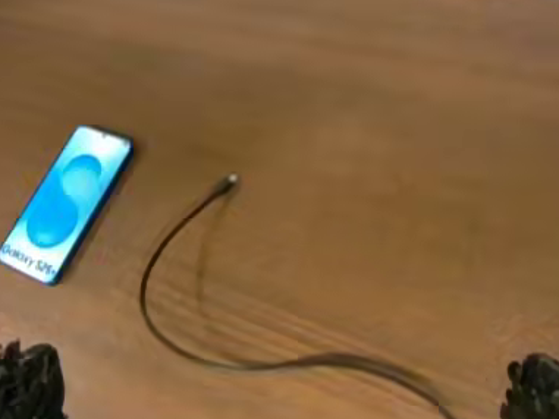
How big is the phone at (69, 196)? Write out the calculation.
Actual size: about 15.8 cm
Edge pixels: (23, 271), (110, 132)
Apparent size = sqrt((110 - 23)^2 + (271 - 132)^2) = 164 px
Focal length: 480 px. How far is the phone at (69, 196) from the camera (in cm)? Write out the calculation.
Distance = focal length * actual size / apparent size = 480 * 15.8 / 164 = 46.2 cm
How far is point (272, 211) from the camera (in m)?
0.44
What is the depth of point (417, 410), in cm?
35.5
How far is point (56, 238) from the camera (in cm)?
45.3
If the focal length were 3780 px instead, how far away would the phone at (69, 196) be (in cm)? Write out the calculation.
Distance = focal length * actual size / apparent size = 3780 * 15.8 / 164 = 364.2 cm
